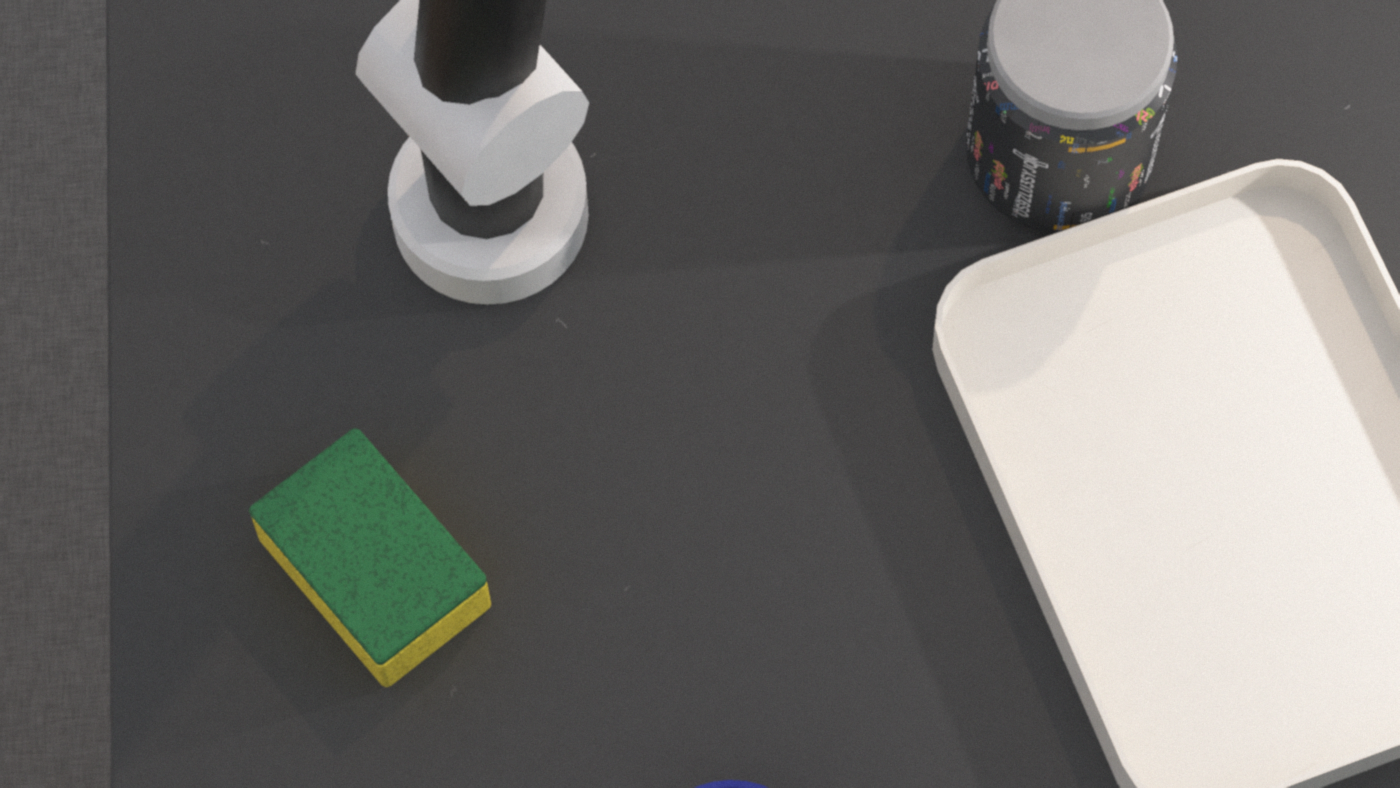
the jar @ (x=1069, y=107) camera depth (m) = 1.6
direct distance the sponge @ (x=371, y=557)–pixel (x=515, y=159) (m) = 0.2
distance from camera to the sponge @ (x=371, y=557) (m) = 1.6
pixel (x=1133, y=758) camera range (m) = 1.6
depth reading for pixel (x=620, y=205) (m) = 1.7
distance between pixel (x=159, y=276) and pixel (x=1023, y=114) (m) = 0.4
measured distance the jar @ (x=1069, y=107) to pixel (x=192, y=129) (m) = 0.4
